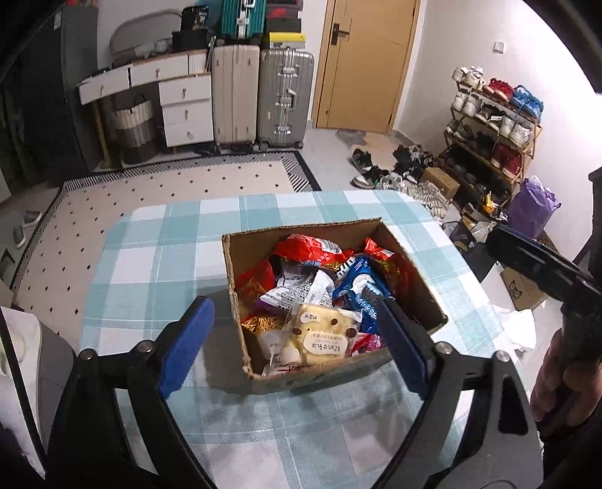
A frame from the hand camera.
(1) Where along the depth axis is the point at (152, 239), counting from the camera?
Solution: Approx. 35.5 cm
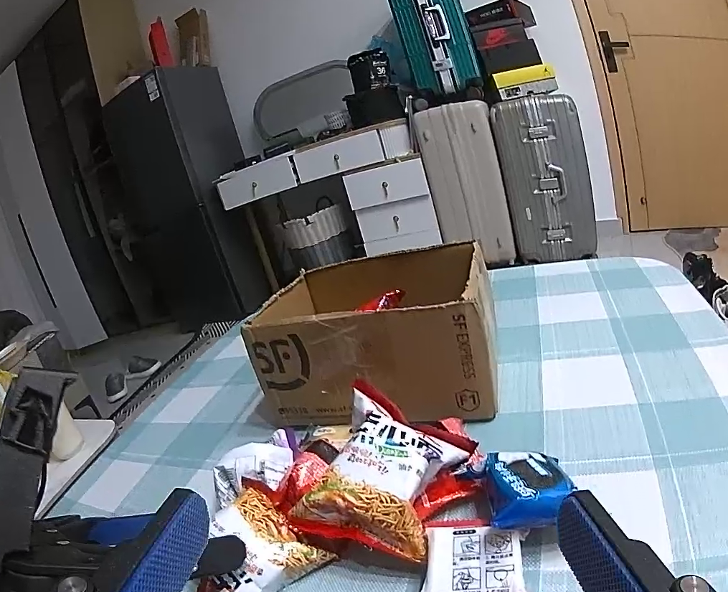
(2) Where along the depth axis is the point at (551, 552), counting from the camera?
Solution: Approx. 19.5 cm
